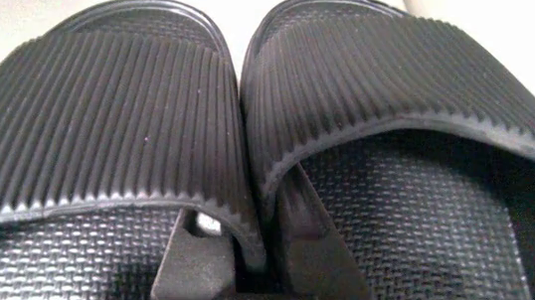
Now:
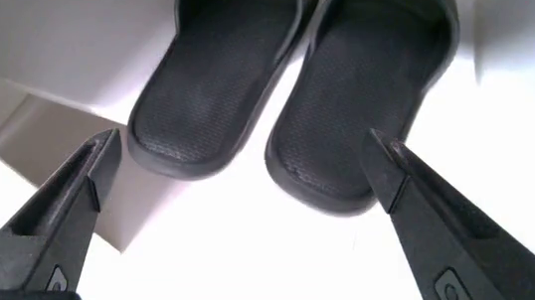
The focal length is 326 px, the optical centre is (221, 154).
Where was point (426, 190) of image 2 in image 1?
on the gripper
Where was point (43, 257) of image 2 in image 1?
on the gripper
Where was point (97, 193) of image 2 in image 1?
on the gripper
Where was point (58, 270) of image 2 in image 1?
on the gripper
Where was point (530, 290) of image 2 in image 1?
on the gripper
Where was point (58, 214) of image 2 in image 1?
on the gripper
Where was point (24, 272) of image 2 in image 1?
on the gripper
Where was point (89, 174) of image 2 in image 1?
on the gripper
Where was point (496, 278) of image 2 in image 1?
on the gripper
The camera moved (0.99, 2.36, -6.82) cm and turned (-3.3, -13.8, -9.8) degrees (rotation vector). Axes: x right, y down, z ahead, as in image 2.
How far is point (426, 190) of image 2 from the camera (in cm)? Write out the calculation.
Same point in image 1: it moves with the camera, so can't triangulate
Depth by eye ≈ 8.9 cm
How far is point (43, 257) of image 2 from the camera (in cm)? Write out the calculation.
Same point in image 1: it moves with the camera, so can't triangulate
Depth by eye ≈ 7.0 cm
